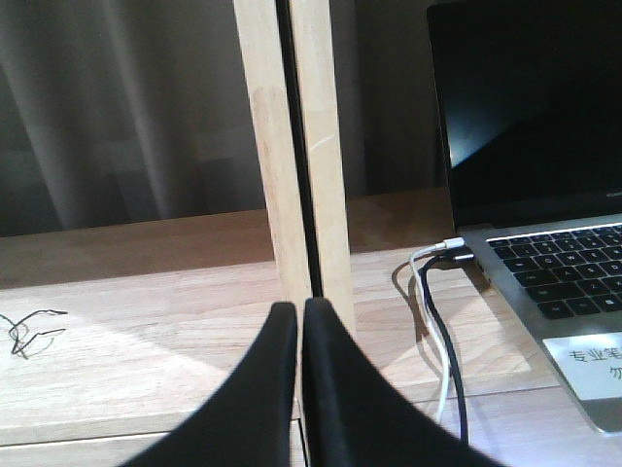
Roughly how much farther back than the spot at (282, 128) is the spot at (518, 91)? Reply in plain English.
Depth difference is 21.9cm.
Range to the spot at (261, 288)? Reply in plain English.
About 43.1cm.
is the spot at (614, 281) nearer to camera compared to the spot at (201, 188)
Yes or no?
yes
